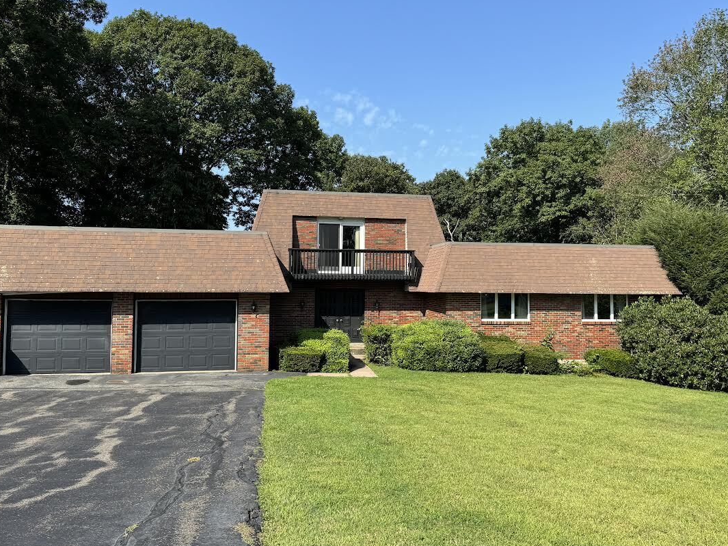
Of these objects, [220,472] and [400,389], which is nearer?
[220,472]

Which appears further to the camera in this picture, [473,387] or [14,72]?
[14,72]

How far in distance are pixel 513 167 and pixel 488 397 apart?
29840 millimetres

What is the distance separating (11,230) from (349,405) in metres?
12.3

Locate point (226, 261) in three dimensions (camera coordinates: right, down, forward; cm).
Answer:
(-437, -38, 1610)

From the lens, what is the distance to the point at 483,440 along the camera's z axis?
26.3ft

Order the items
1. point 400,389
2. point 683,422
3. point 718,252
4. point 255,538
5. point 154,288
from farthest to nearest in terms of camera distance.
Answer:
point 718,252
point 154,288
point 400,389
point 683,422
point 255,538

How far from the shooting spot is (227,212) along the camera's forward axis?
118ft

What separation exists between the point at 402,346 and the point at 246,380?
511 cm

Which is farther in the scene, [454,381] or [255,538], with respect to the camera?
[454,381]

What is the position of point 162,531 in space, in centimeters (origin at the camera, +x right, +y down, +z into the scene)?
(-196, 253, 501)

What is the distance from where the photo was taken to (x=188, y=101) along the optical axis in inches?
1199

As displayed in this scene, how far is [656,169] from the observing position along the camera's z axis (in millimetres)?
28260

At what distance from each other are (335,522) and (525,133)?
121 ft

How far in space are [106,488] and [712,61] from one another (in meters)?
31.5

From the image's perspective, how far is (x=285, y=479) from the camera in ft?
20.1

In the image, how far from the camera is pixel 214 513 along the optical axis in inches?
212

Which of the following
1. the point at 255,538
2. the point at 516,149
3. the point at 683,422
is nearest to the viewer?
the point at 255,538

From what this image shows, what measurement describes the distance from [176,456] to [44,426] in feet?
11.7

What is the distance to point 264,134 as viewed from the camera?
32879 mm

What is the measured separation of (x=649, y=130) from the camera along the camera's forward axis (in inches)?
1151

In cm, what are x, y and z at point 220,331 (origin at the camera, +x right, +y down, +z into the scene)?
(-449, 183, 1590)

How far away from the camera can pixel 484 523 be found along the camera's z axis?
194 inches
